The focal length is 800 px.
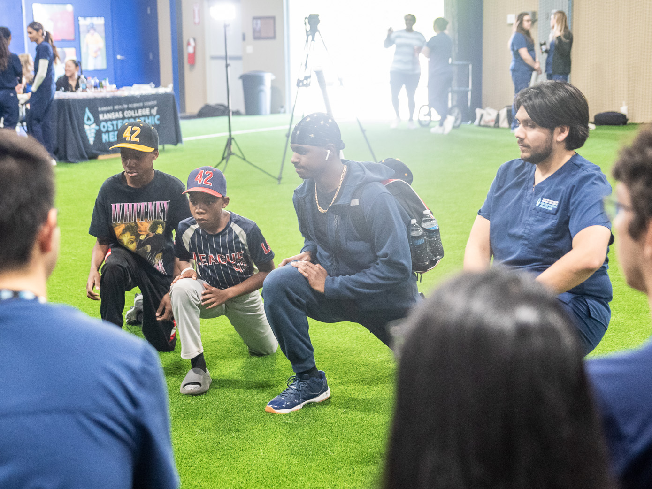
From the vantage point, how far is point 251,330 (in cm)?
399

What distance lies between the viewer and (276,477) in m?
2.85

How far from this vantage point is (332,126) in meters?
3.46

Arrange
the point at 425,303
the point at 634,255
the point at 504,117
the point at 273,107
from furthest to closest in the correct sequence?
the point at 273,107
the point at 504,117
the point at 634,255
the point at 425,303

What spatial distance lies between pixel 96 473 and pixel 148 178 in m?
3.00

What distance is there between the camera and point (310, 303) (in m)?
3.47

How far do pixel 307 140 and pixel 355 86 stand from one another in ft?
48.5

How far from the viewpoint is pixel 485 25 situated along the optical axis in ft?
49.4

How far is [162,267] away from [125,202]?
1.24 feet

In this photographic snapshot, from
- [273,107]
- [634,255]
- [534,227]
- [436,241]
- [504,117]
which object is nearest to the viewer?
[634,255]

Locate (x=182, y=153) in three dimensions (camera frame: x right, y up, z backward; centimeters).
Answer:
(-200, 127, -1117)

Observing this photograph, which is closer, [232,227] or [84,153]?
[232,227]

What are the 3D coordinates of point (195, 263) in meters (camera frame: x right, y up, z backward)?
(-0.63, -0.09, -3.83)

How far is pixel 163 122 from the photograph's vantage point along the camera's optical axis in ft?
38.8

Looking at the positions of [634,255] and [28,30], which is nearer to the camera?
[634,255]

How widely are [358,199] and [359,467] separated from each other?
3.62ft

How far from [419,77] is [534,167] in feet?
35.1

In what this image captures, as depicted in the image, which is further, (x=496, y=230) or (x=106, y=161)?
(x=106, y=161)

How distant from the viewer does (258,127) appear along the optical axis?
15076 millimetres

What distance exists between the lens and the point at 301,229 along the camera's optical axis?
3.69m

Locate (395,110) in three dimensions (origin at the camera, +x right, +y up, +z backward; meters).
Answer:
(1.19, 2.32, -14.01)

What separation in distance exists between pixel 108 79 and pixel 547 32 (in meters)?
9.31

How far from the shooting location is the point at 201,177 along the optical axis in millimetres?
3603
